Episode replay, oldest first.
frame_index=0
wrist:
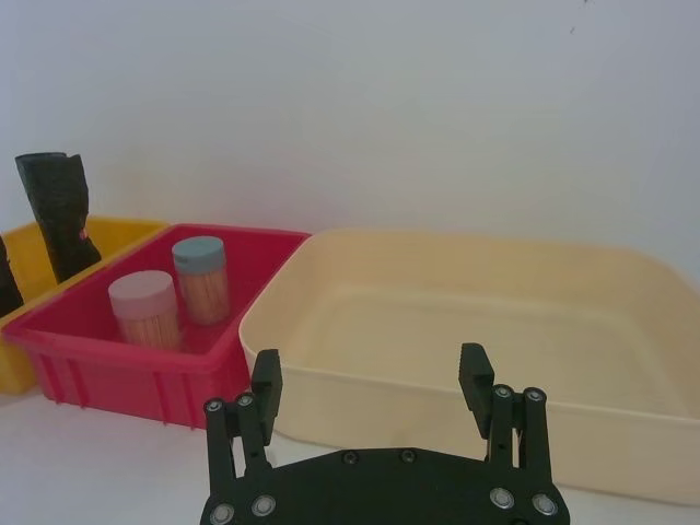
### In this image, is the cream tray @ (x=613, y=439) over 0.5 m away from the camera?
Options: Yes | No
No

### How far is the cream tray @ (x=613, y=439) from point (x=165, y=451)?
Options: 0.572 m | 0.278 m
0.278 m

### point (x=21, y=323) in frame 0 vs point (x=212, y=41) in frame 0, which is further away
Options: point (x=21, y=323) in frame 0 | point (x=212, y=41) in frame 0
point (x=212, y=41) in frame 0

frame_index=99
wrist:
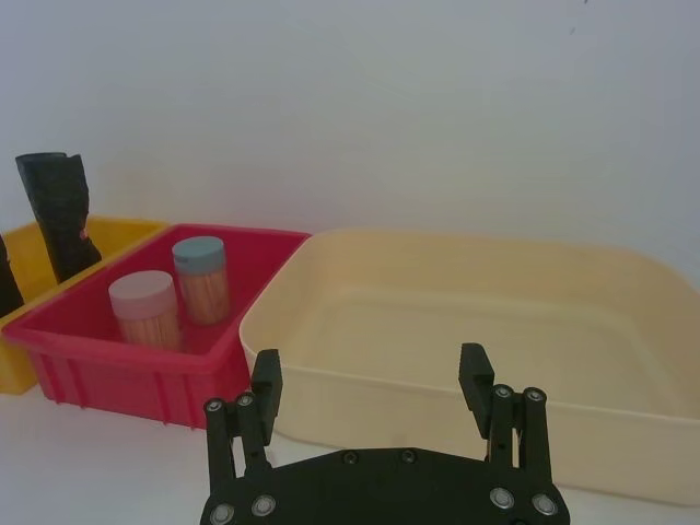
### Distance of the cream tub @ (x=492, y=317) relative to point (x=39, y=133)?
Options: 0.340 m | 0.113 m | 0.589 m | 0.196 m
0.589 m

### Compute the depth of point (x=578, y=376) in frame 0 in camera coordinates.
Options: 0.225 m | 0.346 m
0.346 m

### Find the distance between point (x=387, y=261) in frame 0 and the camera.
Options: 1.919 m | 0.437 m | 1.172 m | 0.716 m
0.437 m

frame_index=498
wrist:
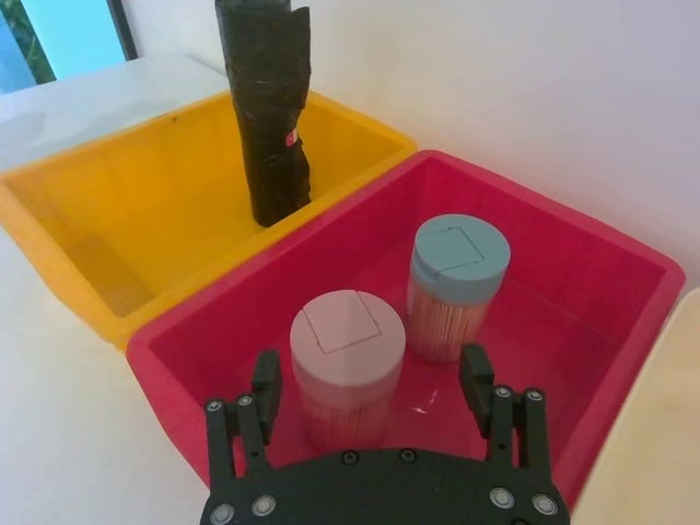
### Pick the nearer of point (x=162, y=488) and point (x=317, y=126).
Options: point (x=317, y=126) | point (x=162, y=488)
point (x=162, y=488)

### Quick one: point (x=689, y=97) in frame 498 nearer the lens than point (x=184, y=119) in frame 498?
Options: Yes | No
Yes

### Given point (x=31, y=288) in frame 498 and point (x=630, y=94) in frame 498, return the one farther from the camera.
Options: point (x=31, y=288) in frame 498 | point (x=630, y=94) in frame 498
point (x=31, y=288) in frame 498

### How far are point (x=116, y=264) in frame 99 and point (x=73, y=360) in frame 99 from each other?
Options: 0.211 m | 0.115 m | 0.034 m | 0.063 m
0.115 m

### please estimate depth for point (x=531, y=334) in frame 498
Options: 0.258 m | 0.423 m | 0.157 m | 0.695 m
0.258 m

